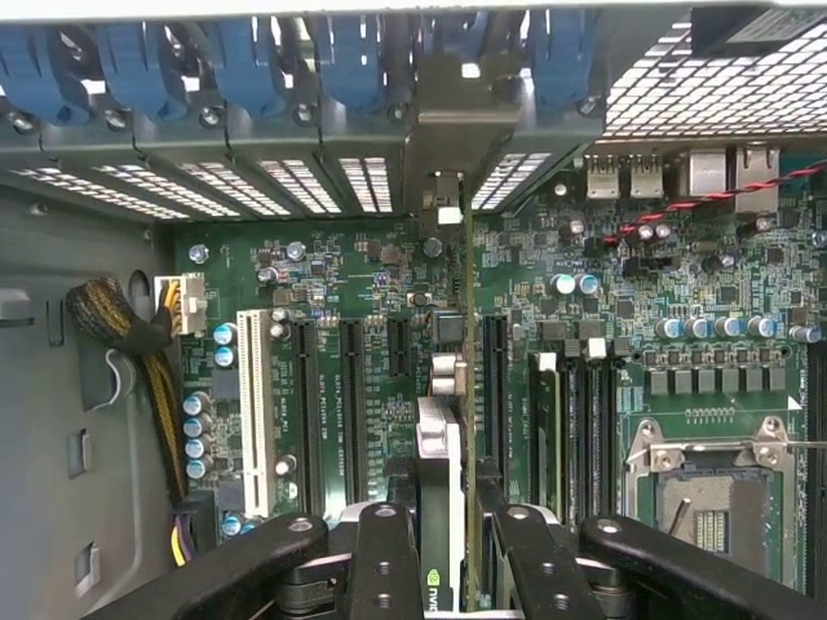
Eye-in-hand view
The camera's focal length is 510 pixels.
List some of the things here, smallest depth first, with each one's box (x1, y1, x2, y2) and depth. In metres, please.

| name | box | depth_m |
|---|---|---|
| blue plastic clip | [96, 22, 187, 121] | 0.094 |
| blue plastic clip | [527, 9, 594, 111] | 0.094 |
| blue plastic clip | [314, 16, 384, 114] | 0.095 |
| blue plastic clip | [0, 26, 90, 125] | 0.095 |
| blue plastic clip | [208, 18, 287, 116] | 0.095 |
| blue plastic clip | [424, 12, 490, 63] | 0.100 |
| black cable bundle | [67, 278, 187, 506] | 0.151 |
| red black twisted wire | [603, 159, 827, 245] | 0.194 |
| green motherboard | [176, 187, 824, 589] | 0.217 |

